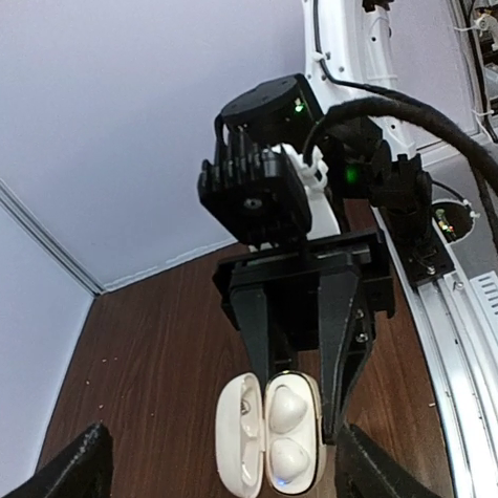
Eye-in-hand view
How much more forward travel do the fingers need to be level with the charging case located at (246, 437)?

Roughly 2.5 centimetres

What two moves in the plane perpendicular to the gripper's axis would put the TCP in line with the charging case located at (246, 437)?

0.9 centimetres to the right and 3.0 centimetres down

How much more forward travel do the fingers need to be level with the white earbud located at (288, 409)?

Roughly 3.0 centimetres

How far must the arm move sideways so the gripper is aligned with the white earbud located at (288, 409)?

2.5 centimetres to the right

